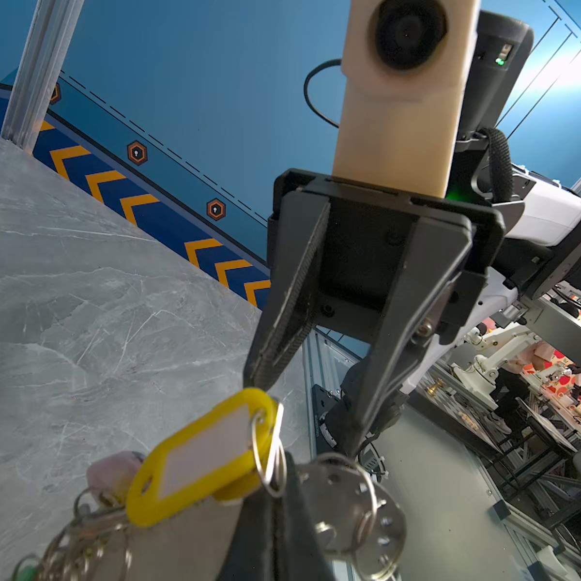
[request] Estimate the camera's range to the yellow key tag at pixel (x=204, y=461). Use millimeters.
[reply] 84
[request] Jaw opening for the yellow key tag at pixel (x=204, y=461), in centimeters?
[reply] 2.3
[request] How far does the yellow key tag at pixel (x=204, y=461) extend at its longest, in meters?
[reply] 0.045
